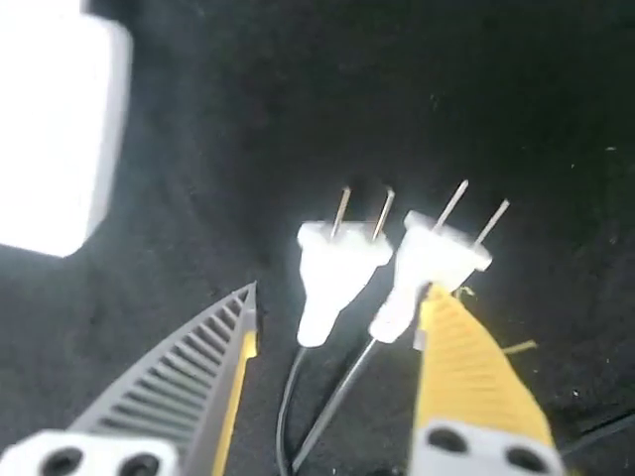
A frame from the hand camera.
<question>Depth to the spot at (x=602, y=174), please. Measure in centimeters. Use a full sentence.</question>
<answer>Relative to the camera, the spot at (x=602, y=174) sits at a depth of 12.3 cm.</answer>
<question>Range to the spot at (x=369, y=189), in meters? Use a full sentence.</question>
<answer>The camera sees the spot at (x=369, y=189) at a depth of 0.124 m.</answer>
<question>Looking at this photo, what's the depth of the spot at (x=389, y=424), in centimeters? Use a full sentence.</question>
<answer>The spot at (x=389, y=424) is at a depth of 15.6 cm.</answer>
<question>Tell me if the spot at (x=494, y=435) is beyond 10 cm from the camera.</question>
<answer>No.</answer>
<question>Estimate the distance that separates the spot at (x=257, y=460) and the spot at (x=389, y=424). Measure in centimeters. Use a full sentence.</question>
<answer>The direct distance between the spot at (x=257, y=460) and the spot at (x=389, y=424) works out to 5.0 cm.</answer>
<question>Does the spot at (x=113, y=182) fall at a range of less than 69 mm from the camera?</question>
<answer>No.</answer>
